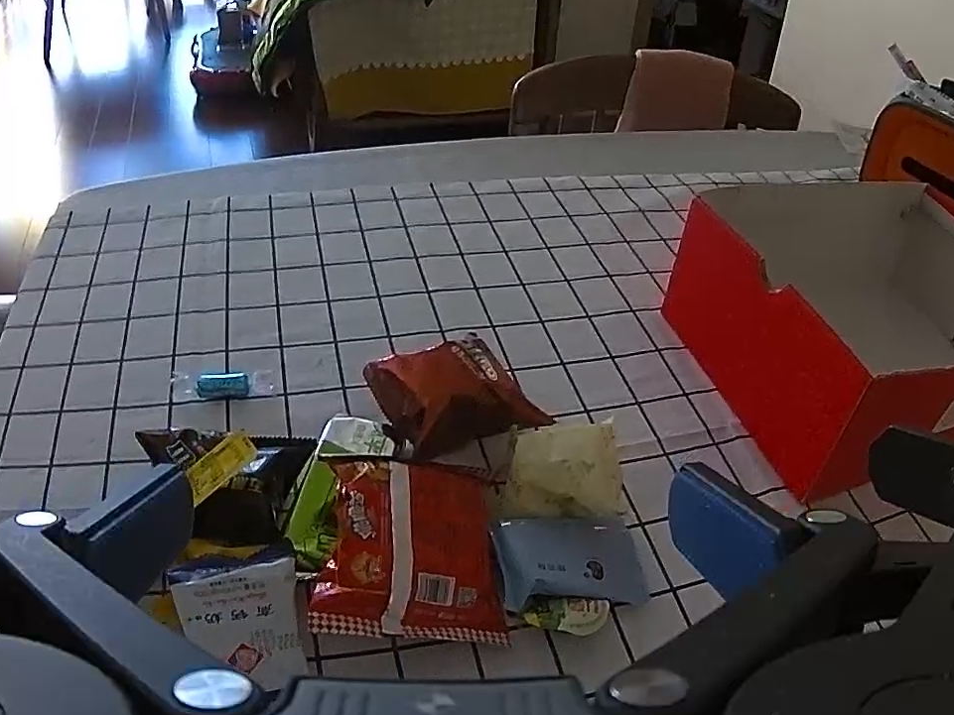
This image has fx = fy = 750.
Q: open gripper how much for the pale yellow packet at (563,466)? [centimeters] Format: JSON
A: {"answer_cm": 6.2}
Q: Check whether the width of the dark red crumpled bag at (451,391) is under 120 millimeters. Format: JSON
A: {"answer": true}
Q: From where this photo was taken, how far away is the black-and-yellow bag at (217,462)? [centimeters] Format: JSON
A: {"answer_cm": 37.1}
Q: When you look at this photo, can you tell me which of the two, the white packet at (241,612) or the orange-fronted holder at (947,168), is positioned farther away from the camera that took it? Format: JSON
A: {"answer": "orange-fronted holder"}
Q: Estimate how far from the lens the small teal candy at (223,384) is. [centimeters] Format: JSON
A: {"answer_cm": 46.4}
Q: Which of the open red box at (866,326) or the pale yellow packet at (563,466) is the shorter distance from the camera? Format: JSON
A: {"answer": "pale yellow packet"}
